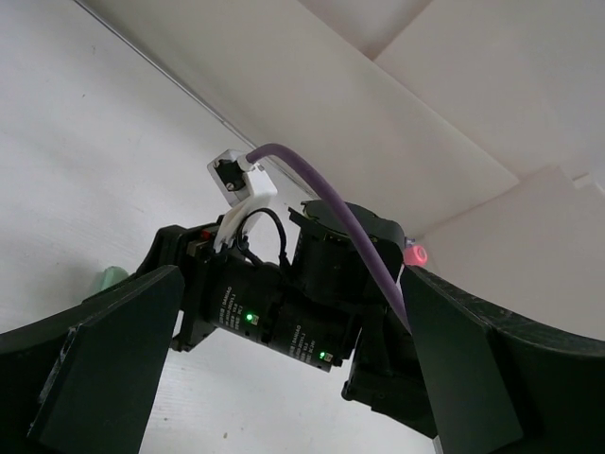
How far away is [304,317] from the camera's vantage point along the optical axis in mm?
251

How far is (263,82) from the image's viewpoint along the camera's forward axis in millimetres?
632

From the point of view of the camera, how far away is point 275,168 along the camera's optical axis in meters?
0.732

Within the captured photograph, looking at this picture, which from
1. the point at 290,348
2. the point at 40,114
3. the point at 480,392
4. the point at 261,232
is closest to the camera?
the point at 480,392

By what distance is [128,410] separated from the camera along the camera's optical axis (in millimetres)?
106

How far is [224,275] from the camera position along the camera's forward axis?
10.51 inches

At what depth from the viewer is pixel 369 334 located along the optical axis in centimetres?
23.7

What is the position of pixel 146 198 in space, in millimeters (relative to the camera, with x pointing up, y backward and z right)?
(39, -417, -179)

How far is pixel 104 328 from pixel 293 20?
0.573 meters

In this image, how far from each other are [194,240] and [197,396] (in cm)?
18.3

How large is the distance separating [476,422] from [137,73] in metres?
0.567

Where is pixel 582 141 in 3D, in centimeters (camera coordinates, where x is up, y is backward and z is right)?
(20.1, -81.0, 61.5)

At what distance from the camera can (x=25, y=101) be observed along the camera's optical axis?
0.347 meters

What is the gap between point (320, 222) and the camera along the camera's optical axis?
0.222 meters

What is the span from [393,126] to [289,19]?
0.954 ft

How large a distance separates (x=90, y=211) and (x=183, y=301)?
0.165 m

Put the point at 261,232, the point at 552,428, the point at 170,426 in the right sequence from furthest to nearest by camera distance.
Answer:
the point at 261,232 > the point at 170,426 > the point at 552,428

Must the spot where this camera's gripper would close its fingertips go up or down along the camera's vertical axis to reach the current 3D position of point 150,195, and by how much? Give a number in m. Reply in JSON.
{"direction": "up", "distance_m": 0.059}

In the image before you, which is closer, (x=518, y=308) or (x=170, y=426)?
(x=170, y=426)

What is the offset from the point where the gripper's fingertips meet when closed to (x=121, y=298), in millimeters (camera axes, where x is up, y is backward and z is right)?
(-3, 43, -47)

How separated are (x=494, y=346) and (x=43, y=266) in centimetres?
32.9

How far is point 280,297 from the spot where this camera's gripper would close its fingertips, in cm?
11.2

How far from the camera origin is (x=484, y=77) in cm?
66.2

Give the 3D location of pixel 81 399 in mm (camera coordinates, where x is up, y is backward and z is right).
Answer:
(-39, -85, -52)

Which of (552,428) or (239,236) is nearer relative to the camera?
(552,428)

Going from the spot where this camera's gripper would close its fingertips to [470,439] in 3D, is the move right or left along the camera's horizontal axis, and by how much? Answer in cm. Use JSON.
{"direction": "right", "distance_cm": 4.7}
